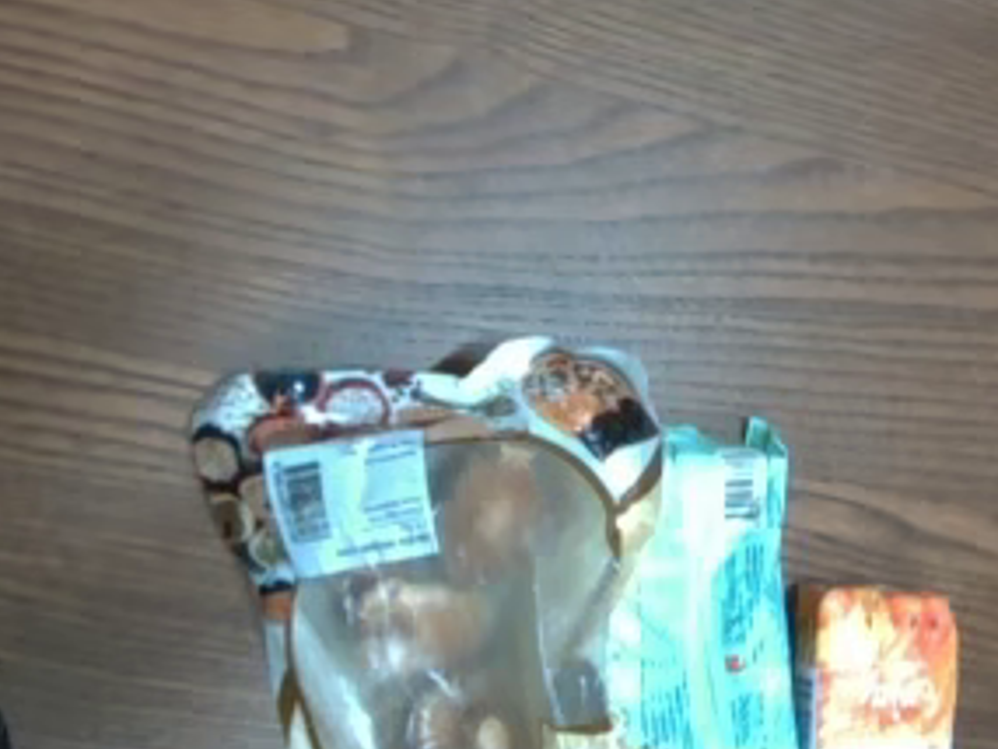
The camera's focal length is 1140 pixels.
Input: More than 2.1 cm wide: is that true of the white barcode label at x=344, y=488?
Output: yes
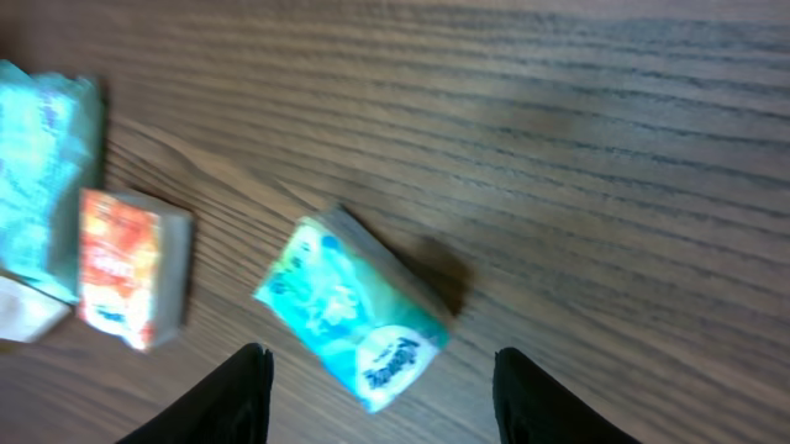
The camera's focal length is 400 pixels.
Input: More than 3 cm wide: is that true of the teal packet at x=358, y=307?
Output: yes
